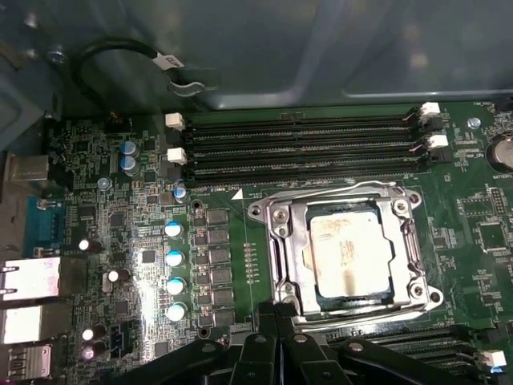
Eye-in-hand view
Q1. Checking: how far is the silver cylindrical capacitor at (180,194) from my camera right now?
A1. roughly 0.168 m

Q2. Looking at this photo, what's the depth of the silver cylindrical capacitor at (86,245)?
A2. roughly 0.155 m

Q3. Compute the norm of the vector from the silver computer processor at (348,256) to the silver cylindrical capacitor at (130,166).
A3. roughly 0.125 m

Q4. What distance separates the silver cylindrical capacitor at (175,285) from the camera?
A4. roughly 0.157 m

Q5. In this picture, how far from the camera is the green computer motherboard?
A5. roughly 0.166 m

